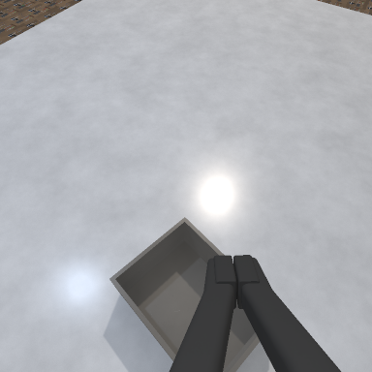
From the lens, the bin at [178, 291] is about 0.373 m away.
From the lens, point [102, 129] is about 0.543 m away.
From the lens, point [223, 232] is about 0.425 m away.
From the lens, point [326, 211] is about 0.445 m away.
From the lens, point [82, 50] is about 0.689 m away.
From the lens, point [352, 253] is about 0.406 m away.
